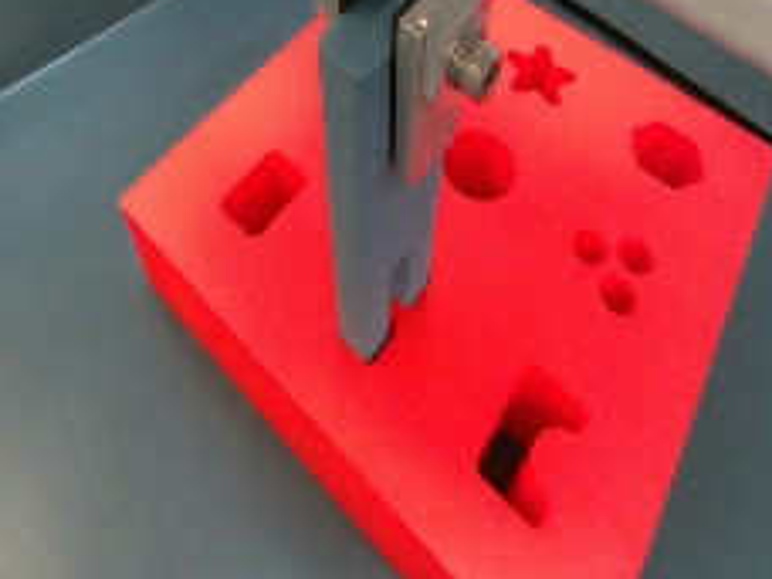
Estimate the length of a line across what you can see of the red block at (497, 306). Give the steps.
True size ≈ 24.4 cm
Endpoints: (313, 473), (713, 112)
Apparent size = √((713 - 313)² + (473 - 112)²) = 539 px
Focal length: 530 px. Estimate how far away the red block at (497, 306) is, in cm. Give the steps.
Distance from the camera = focal length · true size / apparent size = 530 · 24.4 / 539 = 24.0 cm
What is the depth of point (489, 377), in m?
0.202
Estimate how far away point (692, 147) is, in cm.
26.6
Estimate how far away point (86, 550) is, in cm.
21.5
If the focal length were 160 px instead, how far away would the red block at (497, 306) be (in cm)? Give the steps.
Distance from the camera = focal length · true size / apparent size = 160 · 24.4 / 539 = 7.2 cm
